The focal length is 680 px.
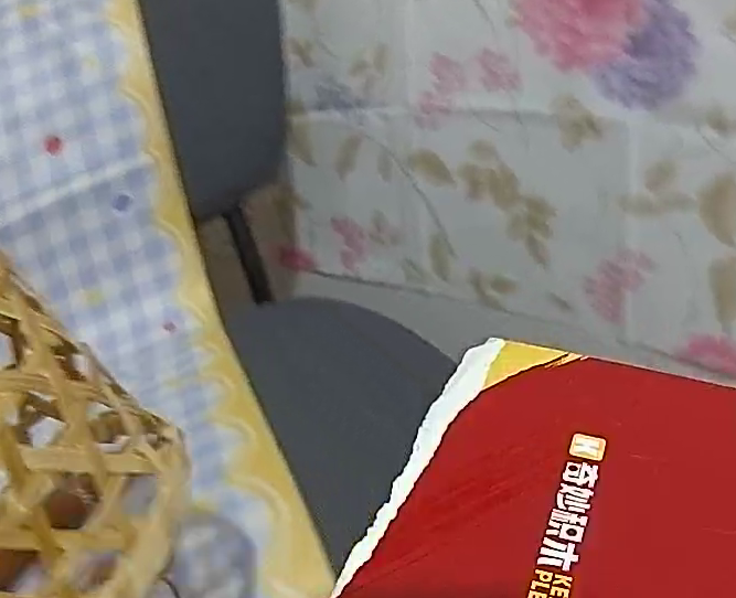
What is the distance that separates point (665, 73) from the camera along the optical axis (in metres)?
0.44

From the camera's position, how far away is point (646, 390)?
0.16 metres

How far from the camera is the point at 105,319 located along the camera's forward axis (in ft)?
1.88

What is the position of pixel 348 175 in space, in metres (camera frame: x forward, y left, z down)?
(0.710, 0.024, -0.129)

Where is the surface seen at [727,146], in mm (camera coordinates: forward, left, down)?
(420, -237, -119)

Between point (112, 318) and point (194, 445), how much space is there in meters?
0.25

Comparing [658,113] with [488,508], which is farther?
[658,113]

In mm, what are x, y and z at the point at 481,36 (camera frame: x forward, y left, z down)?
(541, -81, -224)

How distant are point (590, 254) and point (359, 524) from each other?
331 millimetres

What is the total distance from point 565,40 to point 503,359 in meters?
0.39

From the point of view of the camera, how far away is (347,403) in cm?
37.9

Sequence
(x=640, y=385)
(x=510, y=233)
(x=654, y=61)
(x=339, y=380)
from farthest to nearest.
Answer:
1. (x=510, y=233)
2. (x=654, y=61)
3. (x=339, y=380)
4. (x=640, y=385)

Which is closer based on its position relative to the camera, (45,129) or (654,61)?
(654,61)

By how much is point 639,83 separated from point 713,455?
0.39 meters

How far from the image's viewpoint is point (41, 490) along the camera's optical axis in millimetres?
134

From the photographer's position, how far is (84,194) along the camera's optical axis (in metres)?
0.56

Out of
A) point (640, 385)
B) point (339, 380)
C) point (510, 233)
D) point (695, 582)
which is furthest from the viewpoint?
point (510, 233)

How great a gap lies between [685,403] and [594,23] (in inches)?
15.58

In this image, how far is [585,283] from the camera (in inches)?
21.37

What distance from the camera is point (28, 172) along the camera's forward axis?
1.759 feet

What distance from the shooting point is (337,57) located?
66.8 centimetres

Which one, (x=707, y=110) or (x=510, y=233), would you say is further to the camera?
(x=510, y=233)

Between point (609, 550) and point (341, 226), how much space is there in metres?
0.64
